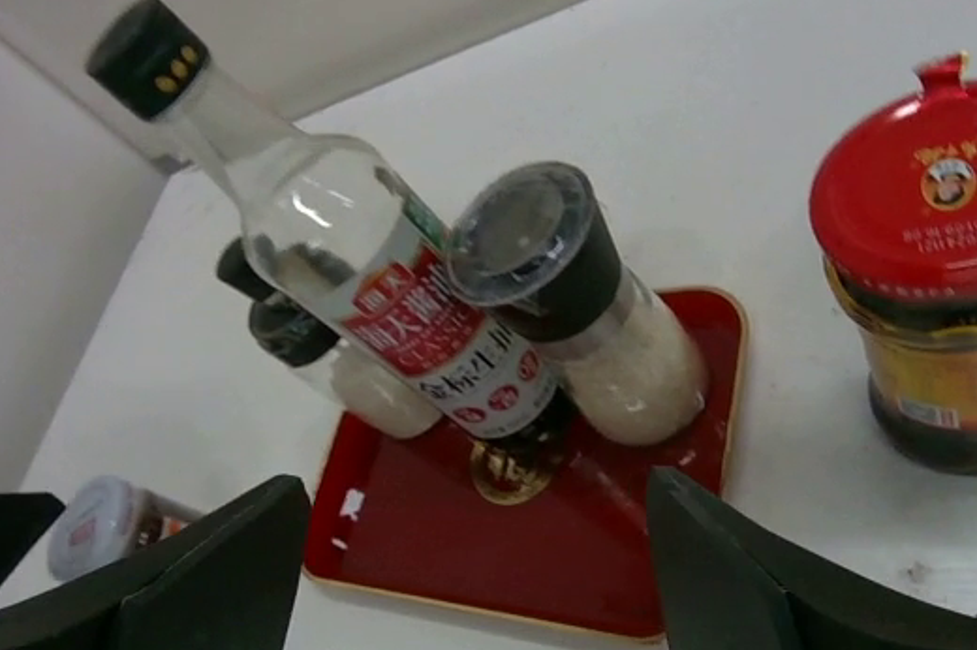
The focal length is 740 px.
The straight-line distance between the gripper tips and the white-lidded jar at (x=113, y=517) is 32 cm.
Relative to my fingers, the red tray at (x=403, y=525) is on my left.
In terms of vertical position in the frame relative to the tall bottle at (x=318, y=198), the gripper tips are further down.
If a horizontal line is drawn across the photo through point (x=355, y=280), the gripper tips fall below it.
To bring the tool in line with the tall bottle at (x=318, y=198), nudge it left.
